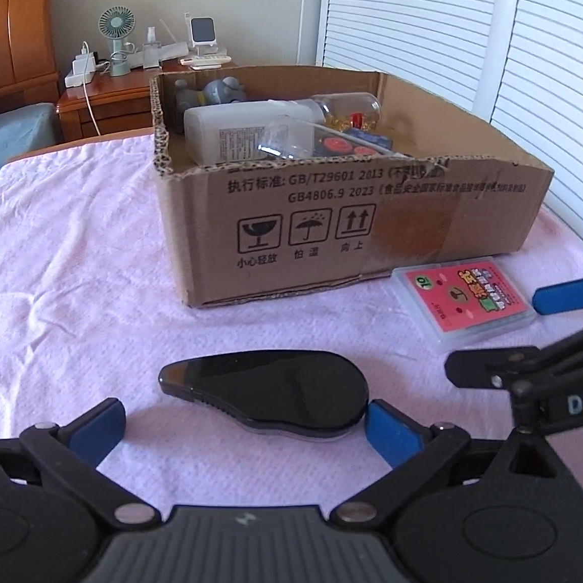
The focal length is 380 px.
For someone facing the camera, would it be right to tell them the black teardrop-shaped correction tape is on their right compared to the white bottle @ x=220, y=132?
no

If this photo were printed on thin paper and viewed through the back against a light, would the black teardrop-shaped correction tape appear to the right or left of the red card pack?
right

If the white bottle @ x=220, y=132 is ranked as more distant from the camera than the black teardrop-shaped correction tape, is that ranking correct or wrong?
correct

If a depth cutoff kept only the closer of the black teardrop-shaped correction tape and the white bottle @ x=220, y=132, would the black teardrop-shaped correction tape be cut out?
no

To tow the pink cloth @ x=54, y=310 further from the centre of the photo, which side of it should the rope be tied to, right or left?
left

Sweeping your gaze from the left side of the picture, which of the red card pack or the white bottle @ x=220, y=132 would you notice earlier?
the white bottle

